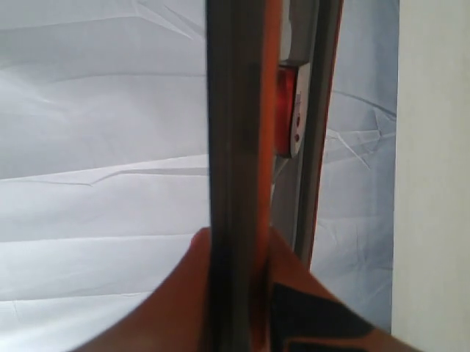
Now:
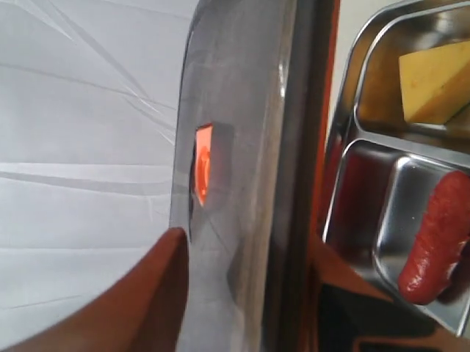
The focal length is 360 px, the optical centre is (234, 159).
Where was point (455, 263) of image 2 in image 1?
out of view
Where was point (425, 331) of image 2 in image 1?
on the gripper
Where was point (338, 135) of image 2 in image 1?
out of view
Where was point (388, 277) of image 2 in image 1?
out of view
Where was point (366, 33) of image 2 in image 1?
out of view
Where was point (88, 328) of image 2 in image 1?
on the gripper
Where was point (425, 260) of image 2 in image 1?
out of view
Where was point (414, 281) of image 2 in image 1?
out of view
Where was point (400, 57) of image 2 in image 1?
out of view
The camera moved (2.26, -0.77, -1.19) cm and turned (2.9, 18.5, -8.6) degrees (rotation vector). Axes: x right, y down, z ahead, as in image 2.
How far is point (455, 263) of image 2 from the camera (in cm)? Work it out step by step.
In image 1: out of view, so can't triangulate
Depth ~ 23.9 cm
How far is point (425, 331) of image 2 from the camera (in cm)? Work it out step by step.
In image 1: it moves with the camera, so can't triangulate
Depth ~ 6.3 cm
